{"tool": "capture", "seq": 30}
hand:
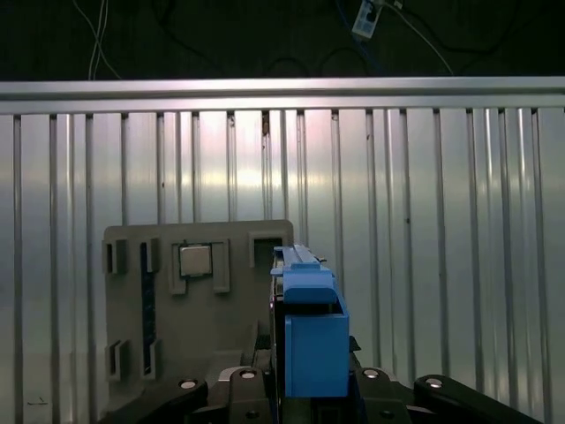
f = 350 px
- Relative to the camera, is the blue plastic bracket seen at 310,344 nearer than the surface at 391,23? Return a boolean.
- True
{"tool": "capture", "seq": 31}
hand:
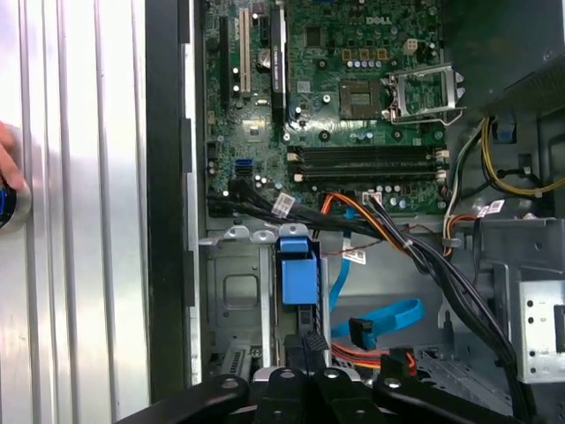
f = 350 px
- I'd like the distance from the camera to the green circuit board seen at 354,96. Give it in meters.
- It's about 0.358 metres away.
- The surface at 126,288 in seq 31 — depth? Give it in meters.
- The camera is 0.366 metres from the surface at 126,288 in seq 31.
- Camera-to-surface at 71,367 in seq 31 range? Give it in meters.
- I'd say 0.363 metres.
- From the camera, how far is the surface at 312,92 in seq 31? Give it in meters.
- The camera is 0.358 metres from the surface at 312,92 in seq 31.
